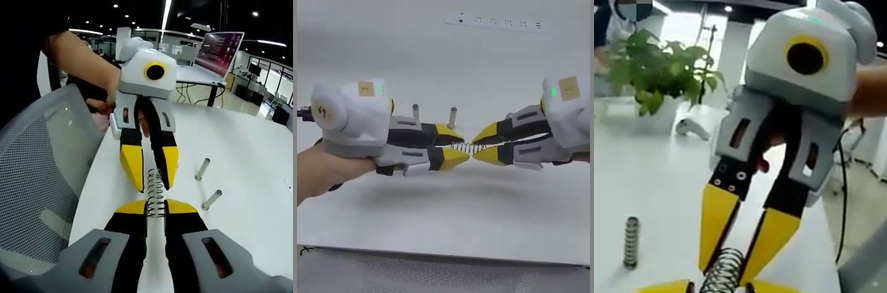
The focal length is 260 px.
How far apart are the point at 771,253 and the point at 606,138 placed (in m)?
0.63

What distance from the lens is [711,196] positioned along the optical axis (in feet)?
0.47

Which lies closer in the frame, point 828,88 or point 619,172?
point 828,88

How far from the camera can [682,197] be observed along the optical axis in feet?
1.38

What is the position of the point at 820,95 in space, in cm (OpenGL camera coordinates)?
(5.4, 3.5, -17.0)

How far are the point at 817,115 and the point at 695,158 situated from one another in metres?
0.49

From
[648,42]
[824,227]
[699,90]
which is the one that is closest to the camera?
[824,227]

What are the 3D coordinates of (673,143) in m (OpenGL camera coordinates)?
(-0.190, 0.008, -0.728)

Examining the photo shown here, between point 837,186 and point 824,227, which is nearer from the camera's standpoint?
point 824,227

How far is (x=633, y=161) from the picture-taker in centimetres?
52.3

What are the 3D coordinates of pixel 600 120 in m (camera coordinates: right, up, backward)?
(-0.482, 0.096, -0.819)

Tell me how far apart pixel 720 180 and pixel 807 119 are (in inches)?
3.03

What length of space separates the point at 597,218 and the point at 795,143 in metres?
0.27

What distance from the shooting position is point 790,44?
14.9 cm

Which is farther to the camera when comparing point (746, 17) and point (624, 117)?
point (746, 17)

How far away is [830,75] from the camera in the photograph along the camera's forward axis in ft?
0.51

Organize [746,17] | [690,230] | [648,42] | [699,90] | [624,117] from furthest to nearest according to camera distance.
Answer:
[746,17], [624,117], [699,90], [648,42], [690,230]

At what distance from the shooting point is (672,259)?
10.32 inches

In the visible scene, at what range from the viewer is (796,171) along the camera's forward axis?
15.9cm

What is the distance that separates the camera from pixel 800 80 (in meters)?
0.17

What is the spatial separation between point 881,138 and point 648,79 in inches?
207.10

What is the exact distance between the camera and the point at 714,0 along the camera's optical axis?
4472 millimetres

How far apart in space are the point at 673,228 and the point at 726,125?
20.8 cm
